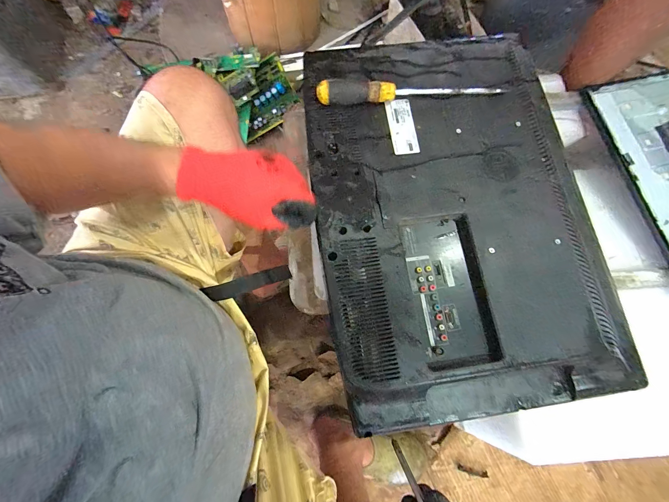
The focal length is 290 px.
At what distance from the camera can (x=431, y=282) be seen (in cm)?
42.1

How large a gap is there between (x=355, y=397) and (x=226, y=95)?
1.508ft

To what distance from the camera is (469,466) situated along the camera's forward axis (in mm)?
647

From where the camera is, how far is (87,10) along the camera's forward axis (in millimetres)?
954

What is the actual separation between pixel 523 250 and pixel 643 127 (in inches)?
15.10

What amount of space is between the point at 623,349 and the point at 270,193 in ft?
1.70

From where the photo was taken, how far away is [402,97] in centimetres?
47.1

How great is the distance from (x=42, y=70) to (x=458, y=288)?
4.063 ft

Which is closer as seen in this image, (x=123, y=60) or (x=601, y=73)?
(x=601, y=73)

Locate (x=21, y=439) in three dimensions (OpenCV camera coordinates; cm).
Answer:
(-17.9, 10.8, 16.7)

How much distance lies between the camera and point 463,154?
1.502 feet

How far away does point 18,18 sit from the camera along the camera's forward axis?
30.38 inches

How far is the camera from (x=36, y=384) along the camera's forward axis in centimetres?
18.3

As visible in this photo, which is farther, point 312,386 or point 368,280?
point 312,386

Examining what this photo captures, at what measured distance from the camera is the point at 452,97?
0.47 metres

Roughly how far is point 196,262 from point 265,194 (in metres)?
0.16

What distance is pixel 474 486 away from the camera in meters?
0.64

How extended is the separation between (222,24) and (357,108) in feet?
2.71

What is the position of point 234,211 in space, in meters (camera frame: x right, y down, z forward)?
(-0.114, -0.046, 0.335)

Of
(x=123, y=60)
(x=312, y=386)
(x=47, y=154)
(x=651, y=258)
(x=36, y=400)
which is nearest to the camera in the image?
(x=36, y=400)

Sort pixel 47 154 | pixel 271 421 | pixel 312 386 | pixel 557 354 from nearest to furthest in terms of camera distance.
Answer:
pixel 47 154 → pixel 557 354 → pixel 271 421 → pixel 312 386

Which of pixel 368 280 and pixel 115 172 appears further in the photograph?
pixel 368 280

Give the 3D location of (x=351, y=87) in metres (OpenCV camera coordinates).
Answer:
(0.027, -0.255, 0.455)
